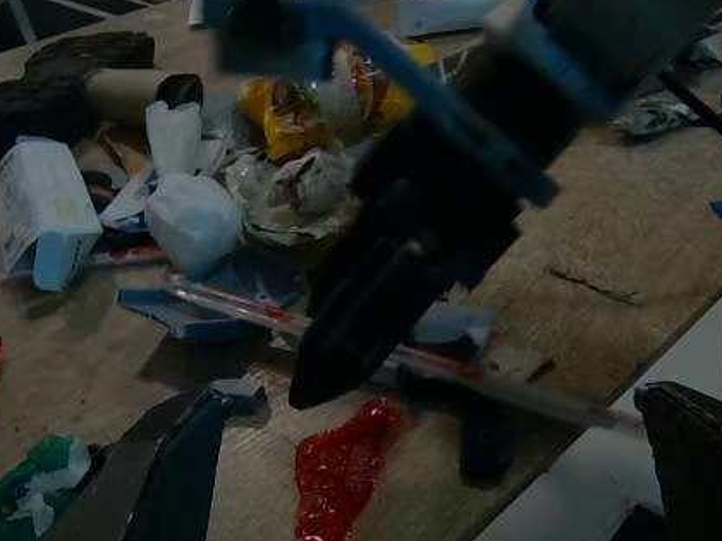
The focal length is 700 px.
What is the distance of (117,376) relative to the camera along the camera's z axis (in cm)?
31.4

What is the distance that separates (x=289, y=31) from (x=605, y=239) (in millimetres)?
225

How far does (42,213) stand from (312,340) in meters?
0.203

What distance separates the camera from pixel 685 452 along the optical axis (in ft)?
0.301

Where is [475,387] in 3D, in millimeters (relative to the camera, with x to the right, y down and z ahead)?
(47, 47, 281)

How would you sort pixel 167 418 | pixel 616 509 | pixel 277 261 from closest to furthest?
pixel 167 418, pixel 277 261, pixel 616 509

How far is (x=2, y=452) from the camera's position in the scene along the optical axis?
0.285 meters

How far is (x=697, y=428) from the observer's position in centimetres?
8.9

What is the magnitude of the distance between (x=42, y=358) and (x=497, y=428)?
21.4cm

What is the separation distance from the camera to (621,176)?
411 millimetres

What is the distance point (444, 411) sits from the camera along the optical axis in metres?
0.279

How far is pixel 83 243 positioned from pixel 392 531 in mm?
222

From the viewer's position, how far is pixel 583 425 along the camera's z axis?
0.883ft

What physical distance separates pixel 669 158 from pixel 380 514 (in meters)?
0.298

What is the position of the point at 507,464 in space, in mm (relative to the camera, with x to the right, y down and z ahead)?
(54, 71, 251)

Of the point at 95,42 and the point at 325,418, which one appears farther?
the point at 95,42

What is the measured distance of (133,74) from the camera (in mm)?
486

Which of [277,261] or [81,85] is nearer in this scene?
[277,261]

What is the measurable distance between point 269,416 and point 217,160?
0.210 metres

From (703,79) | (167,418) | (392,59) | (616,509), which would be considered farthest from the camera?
(616,509)

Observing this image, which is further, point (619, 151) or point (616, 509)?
point (616, 509)

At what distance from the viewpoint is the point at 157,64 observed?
634 millimetres

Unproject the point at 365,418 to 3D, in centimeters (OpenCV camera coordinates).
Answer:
(0.2, 5.8, 27.5)
